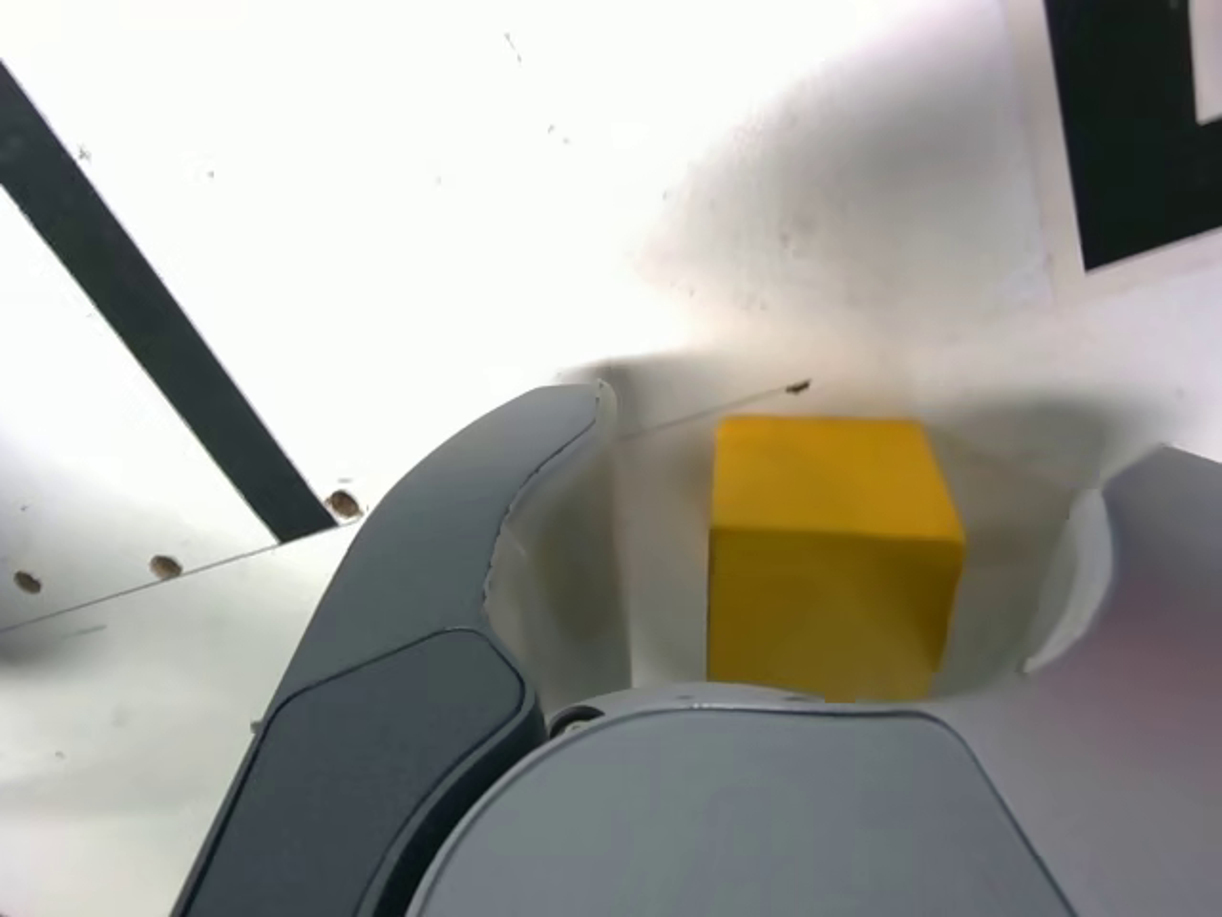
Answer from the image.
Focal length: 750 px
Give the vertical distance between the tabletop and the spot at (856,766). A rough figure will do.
99 mm

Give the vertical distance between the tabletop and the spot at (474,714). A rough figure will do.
94 mm

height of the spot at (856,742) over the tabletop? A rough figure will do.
97 mm

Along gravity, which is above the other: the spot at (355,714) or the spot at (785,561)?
The spot at (355,714)

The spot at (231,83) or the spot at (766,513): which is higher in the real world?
The spot at (766,513)

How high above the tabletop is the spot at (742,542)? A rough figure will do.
42 mm

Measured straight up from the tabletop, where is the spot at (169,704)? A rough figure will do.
0 mm

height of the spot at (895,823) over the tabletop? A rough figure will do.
104 mm

